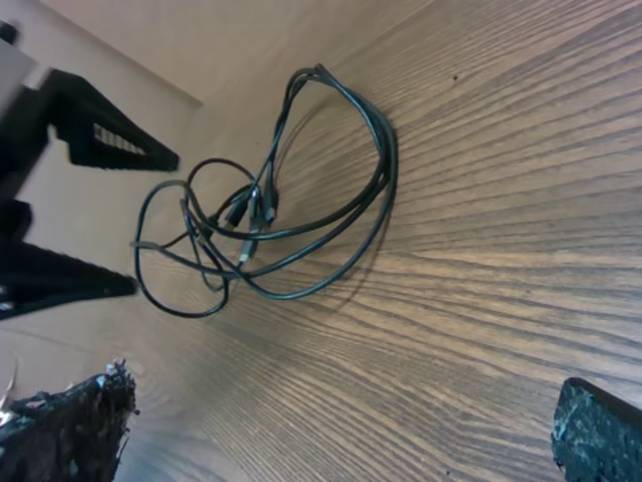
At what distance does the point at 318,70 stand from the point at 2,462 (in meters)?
0.456

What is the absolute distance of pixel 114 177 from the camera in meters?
1.001

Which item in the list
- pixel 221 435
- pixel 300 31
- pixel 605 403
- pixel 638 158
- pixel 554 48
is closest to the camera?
pixel 605 403

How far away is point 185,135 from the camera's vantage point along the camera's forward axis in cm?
106.3

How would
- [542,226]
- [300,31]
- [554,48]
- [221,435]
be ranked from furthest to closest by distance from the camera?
[300,31] → [221,435] → [554,48] → [542,226]

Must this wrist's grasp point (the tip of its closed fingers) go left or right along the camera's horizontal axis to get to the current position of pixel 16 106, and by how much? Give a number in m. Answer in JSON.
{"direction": "left", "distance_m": 0.168}

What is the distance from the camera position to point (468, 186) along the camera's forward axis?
22.9 centimetres

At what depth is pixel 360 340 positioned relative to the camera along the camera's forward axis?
0.835 feet

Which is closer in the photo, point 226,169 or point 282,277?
point 282,277

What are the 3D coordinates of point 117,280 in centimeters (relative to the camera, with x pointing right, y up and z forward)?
(-11.0, -2.1, 24.2)

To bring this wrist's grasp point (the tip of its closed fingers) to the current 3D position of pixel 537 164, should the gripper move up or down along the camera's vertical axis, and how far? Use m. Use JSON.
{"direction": "up", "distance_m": 0.071}

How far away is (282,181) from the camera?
0.447 m

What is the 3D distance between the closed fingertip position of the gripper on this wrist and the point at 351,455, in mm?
153

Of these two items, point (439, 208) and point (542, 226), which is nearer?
point (542, 226)

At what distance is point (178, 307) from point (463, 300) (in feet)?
1.452

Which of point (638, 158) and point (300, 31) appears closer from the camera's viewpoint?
point (638, 158)

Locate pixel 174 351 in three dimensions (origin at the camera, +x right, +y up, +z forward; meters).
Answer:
(-0.169, -0.128, 0.515)

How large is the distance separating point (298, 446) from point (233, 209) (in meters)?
0.295

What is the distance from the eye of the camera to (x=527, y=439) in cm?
15.6

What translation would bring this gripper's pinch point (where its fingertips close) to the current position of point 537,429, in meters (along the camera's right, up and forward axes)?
(0.074, -0.035, 0.060)

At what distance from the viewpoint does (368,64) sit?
1.276 ft

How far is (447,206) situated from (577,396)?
16.2 cm

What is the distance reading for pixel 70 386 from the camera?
937mm

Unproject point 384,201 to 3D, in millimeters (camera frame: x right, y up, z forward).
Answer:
(42, 26, 282)

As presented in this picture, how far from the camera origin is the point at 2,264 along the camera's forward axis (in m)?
0.211

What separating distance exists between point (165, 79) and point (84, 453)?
108.7 cm

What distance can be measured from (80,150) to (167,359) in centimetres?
30.0
